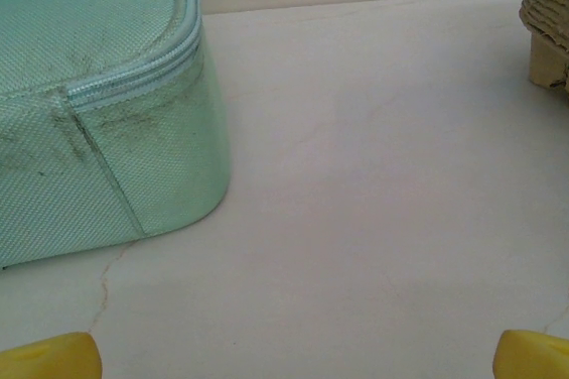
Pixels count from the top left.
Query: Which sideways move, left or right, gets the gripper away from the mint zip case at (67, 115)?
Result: right
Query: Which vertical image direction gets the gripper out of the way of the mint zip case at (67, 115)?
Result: down
